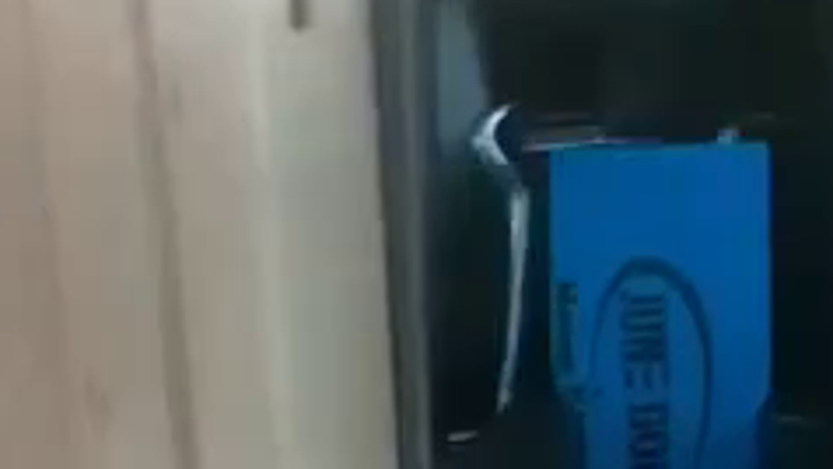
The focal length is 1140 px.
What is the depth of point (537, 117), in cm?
12.4
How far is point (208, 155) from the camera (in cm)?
12.4
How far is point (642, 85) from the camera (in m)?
0.13
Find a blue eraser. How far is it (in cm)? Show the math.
Location: (663, 355)
Endpoints: (565, 399), (768, 399)
Size in the image = 768 - 565 = 203 px
Real size ≈ 1.9 cm
Depth = focal length · real size / size in the image = 1140 · 1.9 / 203 = 10.7 cm
